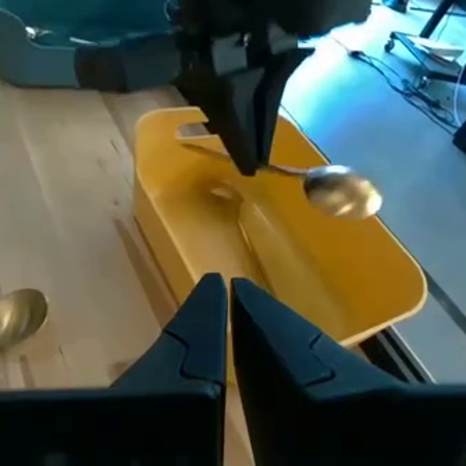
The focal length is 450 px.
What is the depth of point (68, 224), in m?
0.341
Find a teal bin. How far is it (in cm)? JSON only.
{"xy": [70, 14], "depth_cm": 52.1}
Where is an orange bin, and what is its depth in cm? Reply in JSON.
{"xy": [234, 224], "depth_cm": 38.5}
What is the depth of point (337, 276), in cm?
35.4
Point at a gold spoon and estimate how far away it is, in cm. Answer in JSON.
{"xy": [348, 188], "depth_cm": 24.4}
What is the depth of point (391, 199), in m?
2.059
